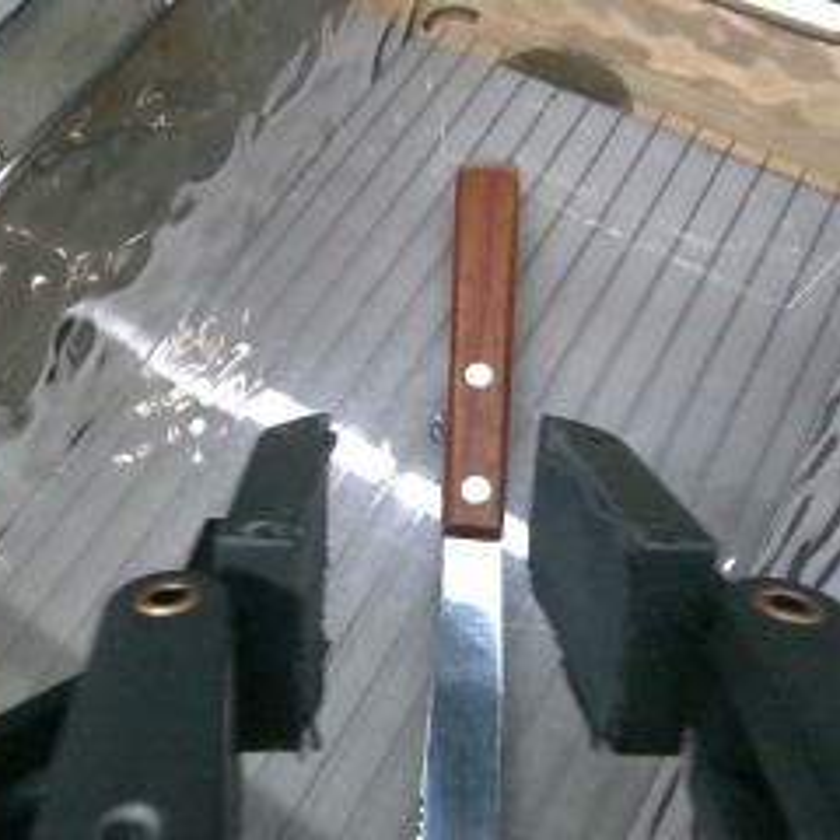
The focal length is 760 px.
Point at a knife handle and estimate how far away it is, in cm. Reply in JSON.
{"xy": [484, 295], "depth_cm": 18.4}
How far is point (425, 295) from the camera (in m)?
0.198
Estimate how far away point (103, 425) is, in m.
0.187
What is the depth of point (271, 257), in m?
0.204
